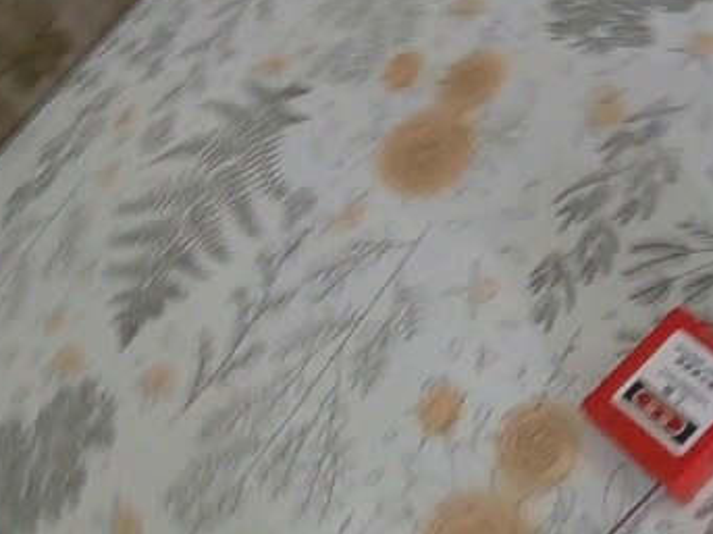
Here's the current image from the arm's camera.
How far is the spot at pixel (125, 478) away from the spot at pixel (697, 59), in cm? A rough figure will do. 29 cm
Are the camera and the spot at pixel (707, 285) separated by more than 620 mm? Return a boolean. False
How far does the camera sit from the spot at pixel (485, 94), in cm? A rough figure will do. 36 cm
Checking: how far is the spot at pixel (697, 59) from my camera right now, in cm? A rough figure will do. 32 cm
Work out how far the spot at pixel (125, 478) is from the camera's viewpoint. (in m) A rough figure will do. 0.34 m
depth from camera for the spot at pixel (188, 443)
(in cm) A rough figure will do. 33 cm
